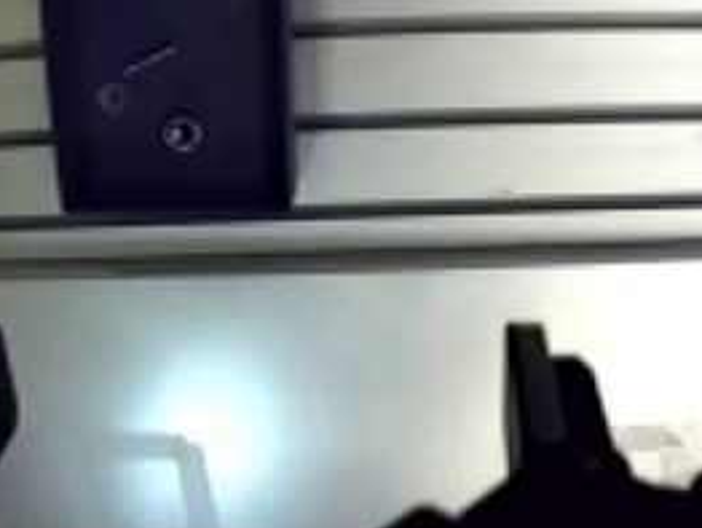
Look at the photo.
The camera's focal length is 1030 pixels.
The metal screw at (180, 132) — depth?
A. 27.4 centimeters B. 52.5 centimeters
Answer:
B.
